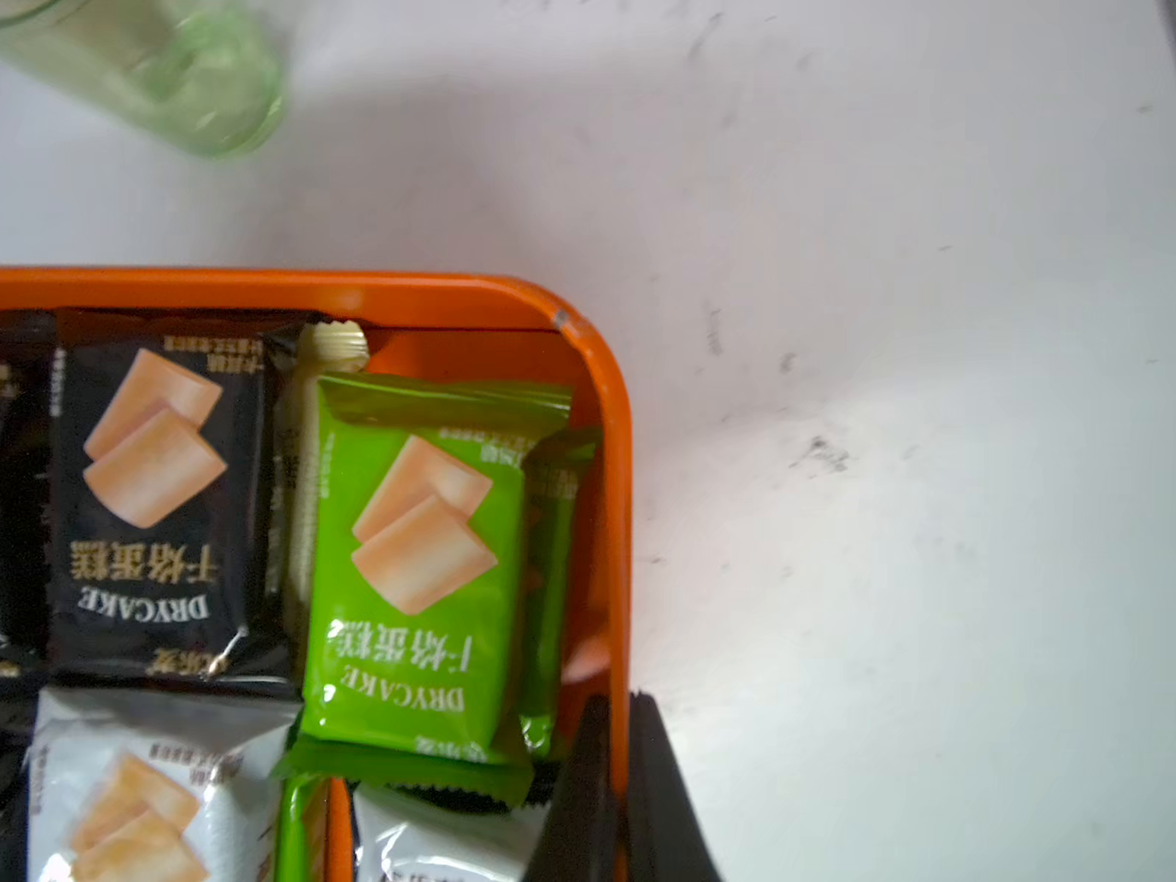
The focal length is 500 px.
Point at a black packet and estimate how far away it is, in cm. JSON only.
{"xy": [164, 598], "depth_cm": 11.8}
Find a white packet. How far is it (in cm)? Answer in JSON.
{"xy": [153, 794], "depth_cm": 10.8}
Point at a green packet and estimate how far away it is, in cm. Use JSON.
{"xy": [423, 448], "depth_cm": 11.1}
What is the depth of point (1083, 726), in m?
0.203
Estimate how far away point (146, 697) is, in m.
0.117
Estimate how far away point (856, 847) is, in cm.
20.1
